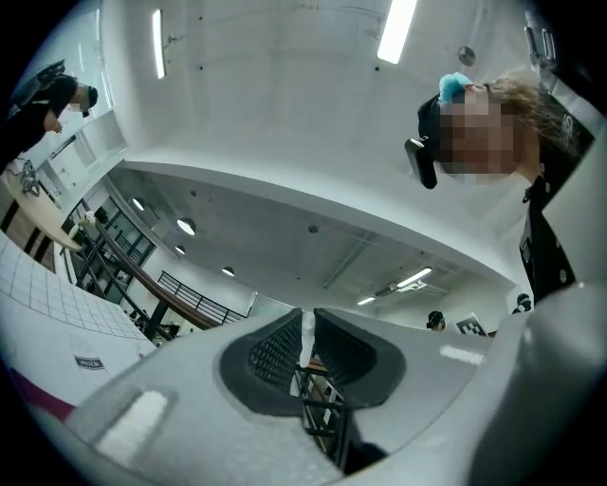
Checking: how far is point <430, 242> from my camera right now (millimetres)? 1192 millimetres or so.
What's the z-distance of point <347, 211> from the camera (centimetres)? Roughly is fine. 125 centimetres.
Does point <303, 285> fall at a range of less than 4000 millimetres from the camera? no
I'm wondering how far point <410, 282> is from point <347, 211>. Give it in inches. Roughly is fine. About 129 inches.
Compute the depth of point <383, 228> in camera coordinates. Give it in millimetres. Around 1267 millimetres.
